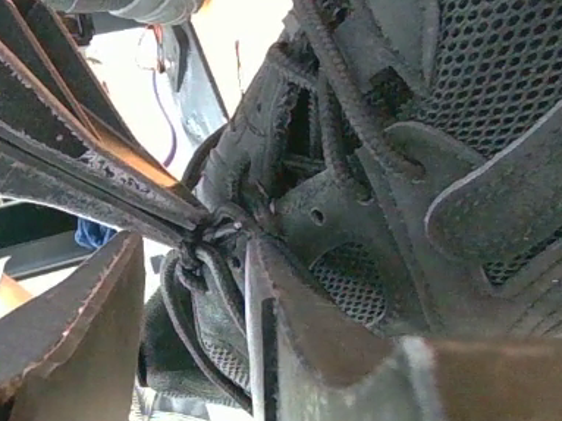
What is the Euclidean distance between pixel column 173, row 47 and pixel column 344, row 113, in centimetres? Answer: About 43.8 centimetres.
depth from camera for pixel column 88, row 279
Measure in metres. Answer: About 0.111 metres.
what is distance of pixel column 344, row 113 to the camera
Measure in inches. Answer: About 4.7 inches.
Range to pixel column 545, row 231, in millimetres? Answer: About 105 millimetres.
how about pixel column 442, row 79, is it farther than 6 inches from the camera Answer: No.
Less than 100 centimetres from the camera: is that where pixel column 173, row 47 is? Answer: Yes.
